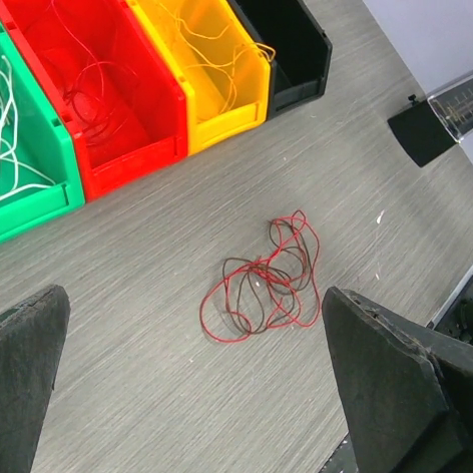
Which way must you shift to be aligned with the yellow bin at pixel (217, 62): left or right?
right
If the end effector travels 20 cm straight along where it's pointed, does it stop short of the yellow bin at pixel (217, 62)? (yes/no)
yes
